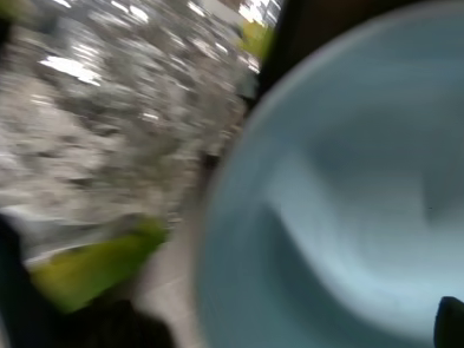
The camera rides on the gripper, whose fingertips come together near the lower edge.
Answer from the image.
(1) Please give the horizontal and the vertical move that line up the jaws with the foil wrapper at <111, 100>. Measure in metres. No need to be exact.
Solution: 0.04 to the left, 0.05 up
(2) How far must I push the gripper forward so the fingertips line up with the foil wrapper at <111, 100>? Measure in metres. No need to be exact.
Solution: 0.03
